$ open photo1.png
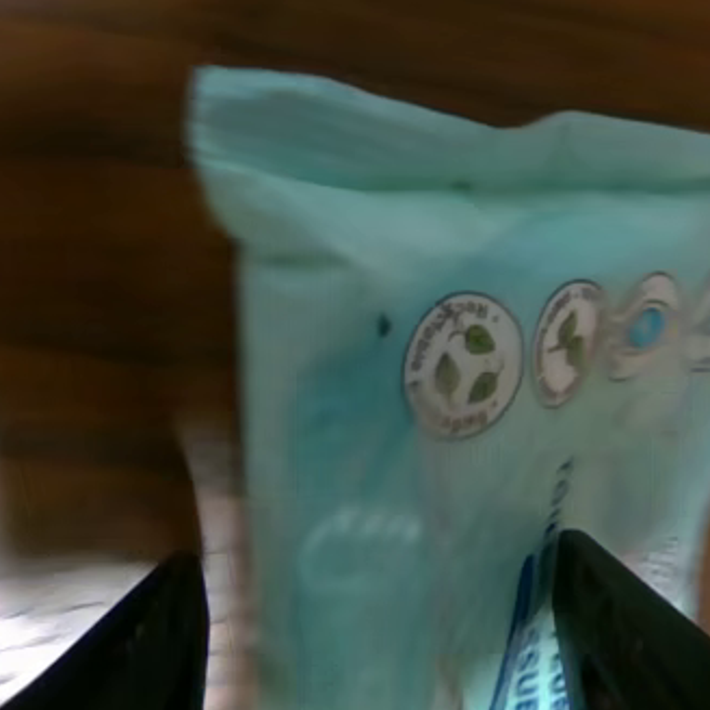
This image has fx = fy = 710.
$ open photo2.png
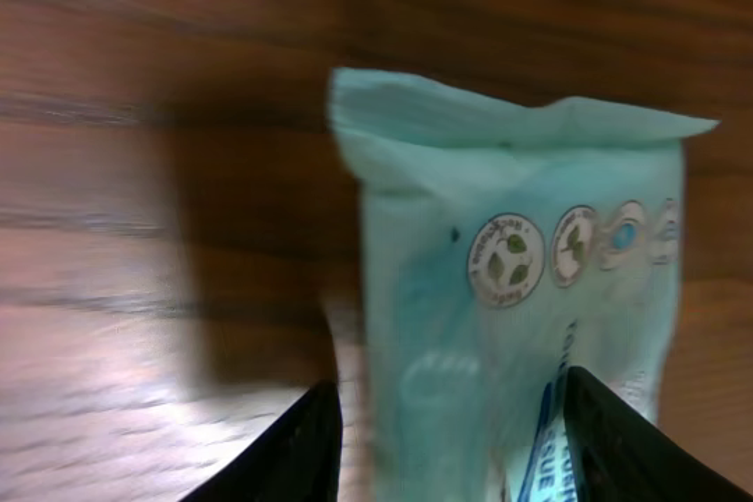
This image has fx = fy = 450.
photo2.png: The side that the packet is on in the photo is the right.
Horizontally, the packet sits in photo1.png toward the right.
